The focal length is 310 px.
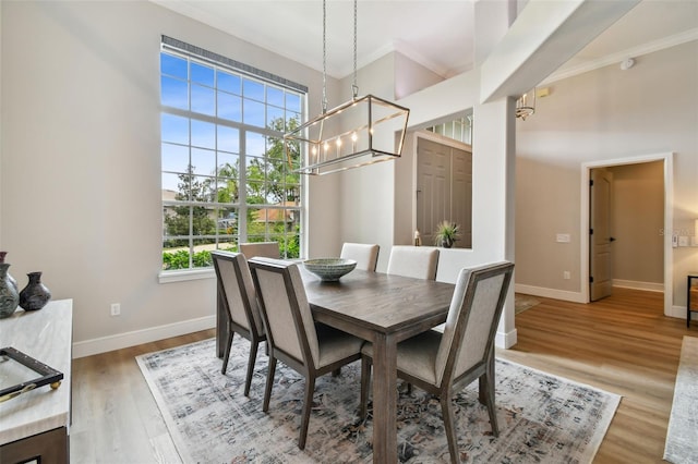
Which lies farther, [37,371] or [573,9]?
[573,9]

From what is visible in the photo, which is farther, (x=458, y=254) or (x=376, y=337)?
(x=458, y=254)

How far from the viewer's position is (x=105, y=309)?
292 centimetres

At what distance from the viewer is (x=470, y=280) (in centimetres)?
141

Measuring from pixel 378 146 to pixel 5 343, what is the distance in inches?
153

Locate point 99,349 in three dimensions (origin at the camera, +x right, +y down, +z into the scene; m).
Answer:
(-2.29, 1.08, 2.88)

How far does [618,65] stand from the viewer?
4.34m

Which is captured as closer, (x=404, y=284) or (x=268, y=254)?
(x=404, y=284)

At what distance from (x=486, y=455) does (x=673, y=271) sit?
4189 millimetres

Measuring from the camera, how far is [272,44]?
3980mm

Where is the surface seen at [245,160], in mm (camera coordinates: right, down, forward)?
(-1297, -899, 3941)

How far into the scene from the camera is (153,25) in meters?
3.16

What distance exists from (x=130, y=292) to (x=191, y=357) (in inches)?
37.4

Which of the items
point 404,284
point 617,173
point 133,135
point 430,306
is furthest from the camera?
point 617,173

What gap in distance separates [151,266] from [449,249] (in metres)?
3.16

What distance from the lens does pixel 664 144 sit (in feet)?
13.2

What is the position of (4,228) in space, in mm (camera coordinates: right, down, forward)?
(-2741, -30, 2494)

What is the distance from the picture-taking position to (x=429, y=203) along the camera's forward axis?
477 cm

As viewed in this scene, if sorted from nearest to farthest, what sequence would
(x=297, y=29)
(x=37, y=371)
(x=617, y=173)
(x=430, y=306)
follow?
(x=37, y=371) < (x=430, y=306) < (x=297, y=29) < (x=617, y=173)

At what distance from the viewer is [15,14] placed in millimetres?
2516

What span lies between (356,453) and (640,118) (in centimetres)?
535

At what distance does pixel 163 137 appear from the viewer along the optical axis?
3307mm

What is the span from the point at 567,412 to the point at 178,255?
12.1 feet
